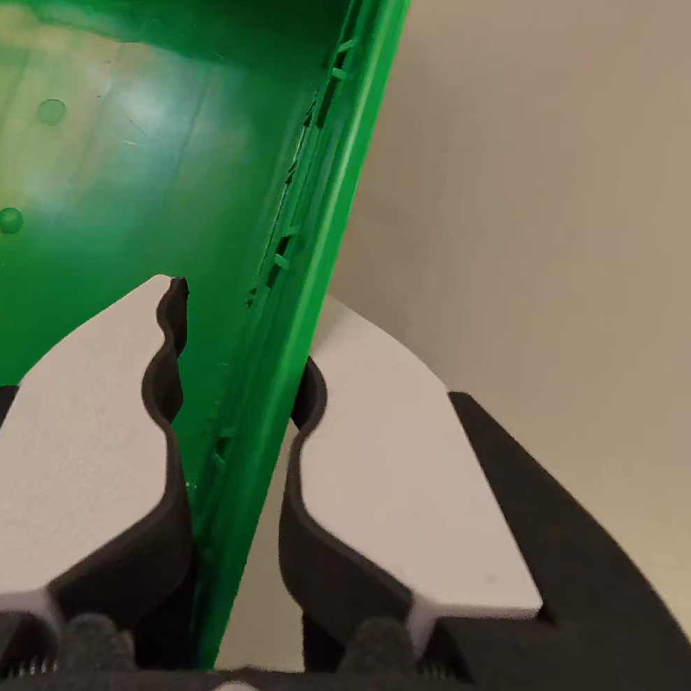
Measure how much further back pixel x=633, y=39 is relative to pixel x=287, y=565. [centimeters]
About 16 centimeters
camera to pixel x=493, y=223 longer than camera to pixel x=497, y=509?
Yes
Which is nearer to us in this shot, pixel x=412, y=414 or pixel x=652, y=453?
Pixel x=412, y=414
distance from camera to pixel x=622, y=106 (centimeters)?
About 23 centimeters
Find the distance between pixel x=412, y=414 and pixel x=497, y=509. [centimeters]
About 2 centimeters
